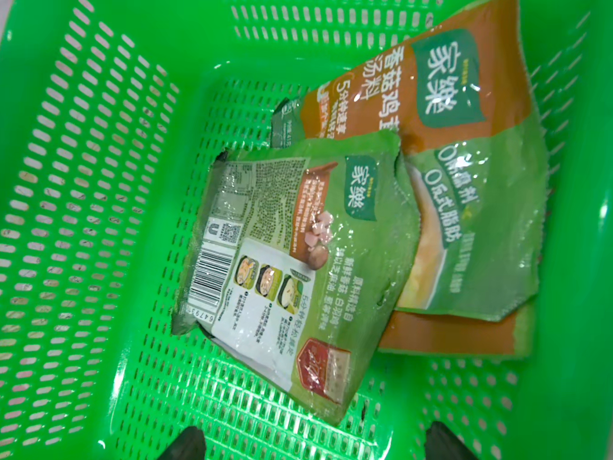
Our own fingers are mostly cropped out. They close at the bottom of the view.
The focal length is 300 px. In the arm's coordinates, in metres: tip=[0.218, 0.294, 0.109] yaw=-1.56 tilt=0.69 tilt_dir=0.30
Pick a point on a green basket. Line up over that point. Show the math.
Green basket: at (44, 236)
Spot straight below the gripper: (334, 406)
Gap right in the picture ≈ -0.160 m
Gap up in the picture ≈ 0.078 m
Picture right, in the arm's axes = (cos(yaw), sin(yaw)) = (cos(-1.56), sin(-1.56)) = (0.011, -1.000)
Picture up, in the arm's axes = (-sin(yaw), cos(yaw)) = (1.000, 0.011)
Move = gap right × picture right + gap up × picture up = -0.160 × (0.011, -1.000) + 0.078 × (1.000, 0.011) = (0.076, 0.161) m
Goal = tip + move = (0.218, 0.294) + (0.076, 0.161) = (0.294, 0.455) m
Length of the move = √(0.076² + 0.161²) = 0.178 m
Lined up to begin with (within 0.02 m)? 0.178 ≥ 0.02, so no
